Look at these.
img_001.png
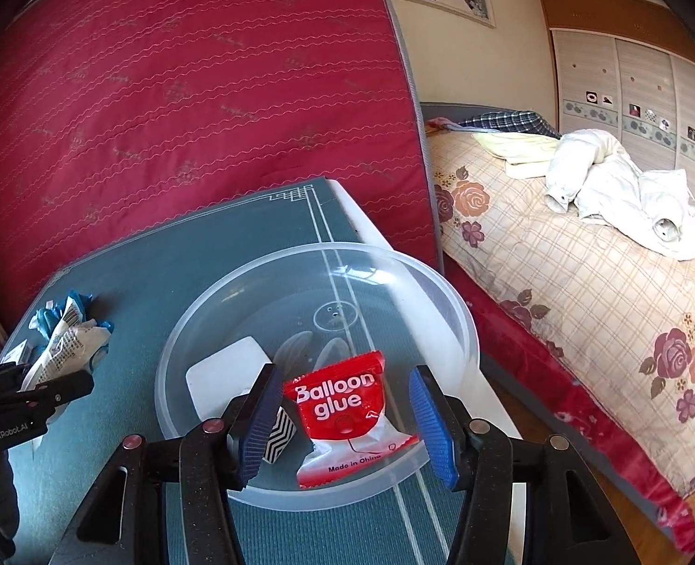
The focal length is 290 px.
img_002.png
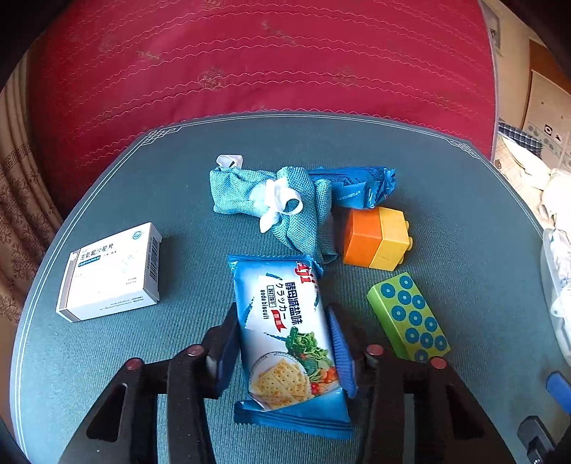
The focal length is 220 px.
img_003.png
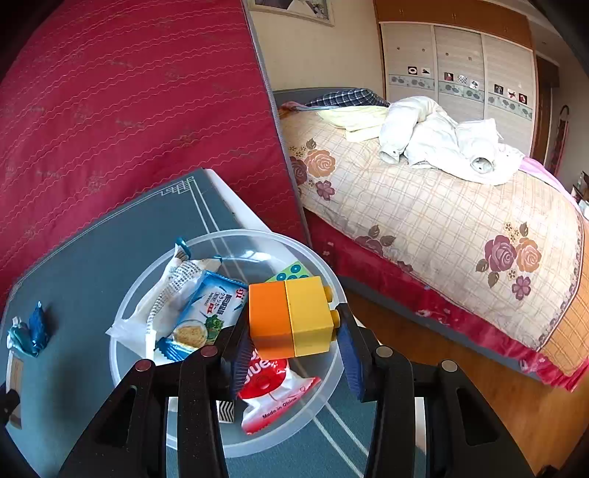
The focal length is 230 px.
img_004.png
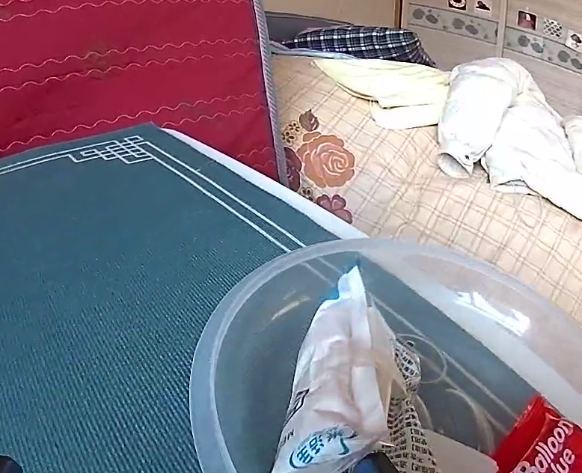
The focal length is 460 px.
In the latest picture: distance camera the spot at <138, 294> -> approximately 24.9 centimeters
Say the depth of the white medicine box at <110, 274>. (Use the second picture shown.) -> approximately 11.9 centimeters
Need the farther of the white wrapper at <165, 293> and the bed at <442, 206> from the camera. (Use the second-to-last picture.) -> the bed
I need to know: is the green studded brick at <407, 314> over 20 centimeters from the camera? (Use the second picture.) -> no
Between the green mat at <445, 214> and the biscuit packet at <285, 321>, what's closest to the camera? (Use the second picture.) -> the biscuit packet
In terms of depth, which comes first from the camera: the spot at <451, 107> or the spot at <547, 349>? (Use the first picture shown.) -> the spot at <547, 349>
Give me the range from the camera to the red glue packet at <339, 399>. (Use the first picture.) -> approximately 15.2 centimeters
